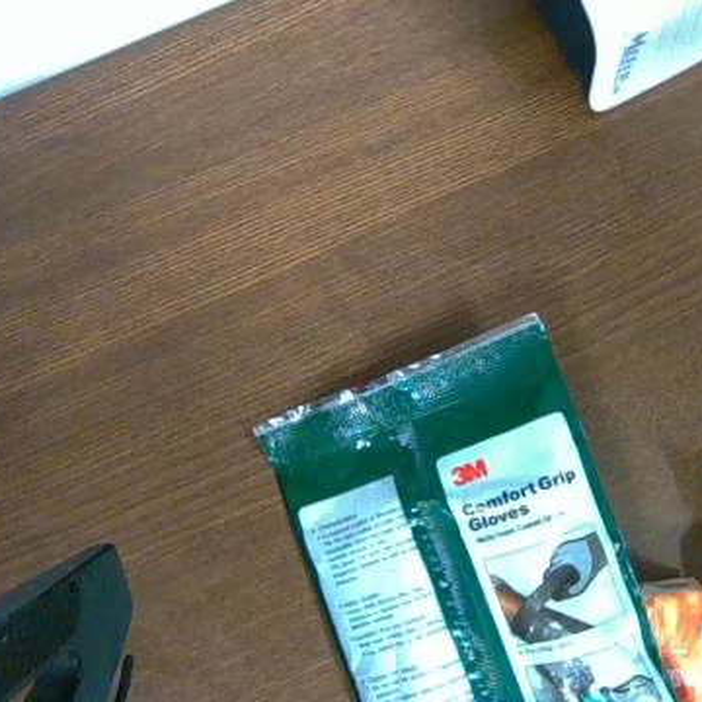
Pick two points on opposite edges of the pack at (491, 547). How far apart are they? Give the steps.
Actual size ~ 13.3 cm
Edge pixels: (326, 610), (607, 504)
Size in the image = sqrt((607 - 326)**2 + (610 - 504)**2) = 300 px
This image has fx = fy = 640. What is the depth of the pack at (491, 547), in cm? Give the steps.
Depth = focal length * actual size / size in the image = 640 * 13.3 / 300 = 28.4 cm
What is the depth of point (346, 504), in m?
0.284
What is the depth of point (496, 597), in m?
0.268
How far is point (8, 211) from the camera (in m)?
0.320
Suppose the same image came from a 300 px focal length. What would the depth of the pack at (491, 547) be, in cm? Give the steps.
Depth = focal length * actual size / size in the image = 300 * 13.3 / 300 = 13.3 cm
